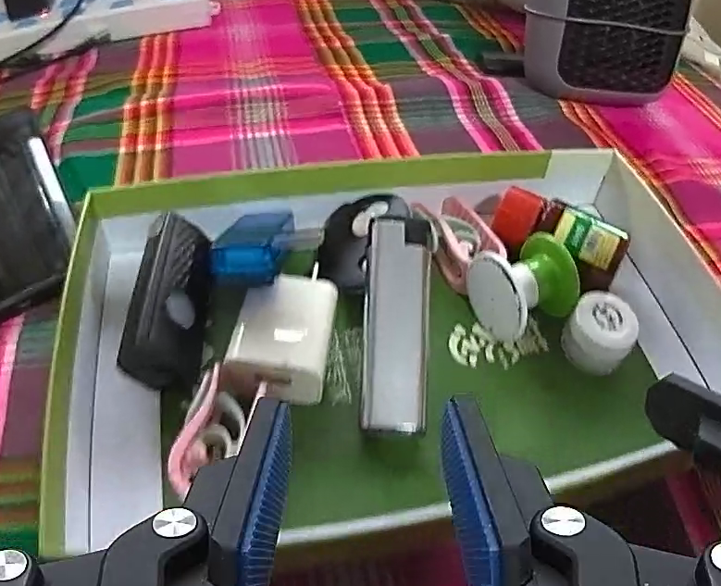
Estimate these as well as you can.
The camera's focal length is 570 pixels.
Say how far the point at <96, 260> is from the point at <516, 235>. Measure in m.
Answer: 0.166
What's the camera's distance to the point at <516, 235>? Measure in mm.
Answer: 220
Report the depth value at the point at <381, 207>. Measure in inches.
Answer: 8.9
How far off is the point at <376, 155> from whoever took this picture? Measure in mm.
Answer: 285
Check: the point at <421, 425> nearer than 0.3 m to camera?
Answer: yes
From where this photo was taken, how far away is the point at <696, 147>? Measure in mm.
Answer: 327
